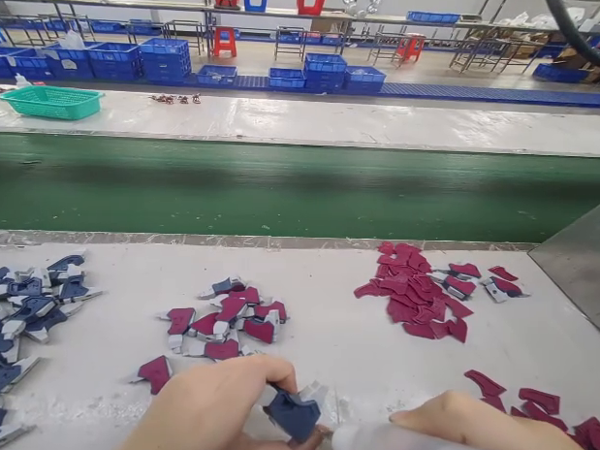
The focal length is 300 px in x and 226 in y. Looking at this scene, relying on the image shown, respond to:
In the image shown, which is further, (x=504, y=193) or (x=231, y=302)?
(x=504, y=193)

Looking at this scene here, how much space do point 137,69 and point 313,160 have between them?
369.7 cm

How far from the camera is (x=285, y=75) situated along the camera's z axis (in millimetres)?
3571

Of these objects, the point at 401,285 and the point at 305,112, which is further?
the point at 305,112

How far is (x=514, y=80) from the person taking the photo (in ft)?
19.053

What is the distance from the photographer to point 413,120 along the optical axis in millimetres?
1002

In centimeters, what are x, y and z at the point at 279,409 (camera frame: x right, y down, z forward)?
(-1.4, 15.4, 18.9)

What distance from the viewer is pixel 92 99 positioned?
75.1cm

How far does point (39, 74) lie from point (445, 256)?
4.645 meters

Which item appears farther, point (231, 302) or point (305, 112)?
point (305, 112)

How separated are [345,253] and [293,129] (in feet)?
1.856

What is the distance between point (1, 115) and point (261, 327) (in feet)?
3.287

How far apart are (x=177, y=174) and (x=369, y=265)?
1.417 ft

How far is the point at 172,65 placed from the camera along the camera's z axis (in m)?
2.948

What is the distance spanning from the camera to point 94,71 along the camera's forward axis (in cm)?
312.1

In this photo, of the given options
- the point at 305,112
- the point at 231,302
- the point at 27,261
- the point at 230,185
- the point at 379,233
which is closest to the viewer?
the point at 231,302

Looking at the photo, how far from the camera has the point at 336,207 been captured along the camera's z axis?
558mm

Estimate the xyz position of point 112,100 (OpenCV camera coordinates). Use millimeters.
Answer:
(-586, -516, 889)

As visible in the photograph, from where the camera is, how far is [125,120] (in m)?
0.776

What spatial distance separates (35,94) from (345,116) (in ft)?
2.953

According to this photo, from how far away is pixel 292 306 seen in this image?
0.366 meters

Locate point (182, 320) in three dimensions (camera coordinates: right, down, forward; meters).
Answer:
(-0.130, 0.139, 0.320)

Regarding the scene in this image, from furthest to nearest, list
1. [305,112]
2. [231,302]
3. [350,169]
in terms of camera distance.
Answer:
[305,112]
[350,169]
[231,302]
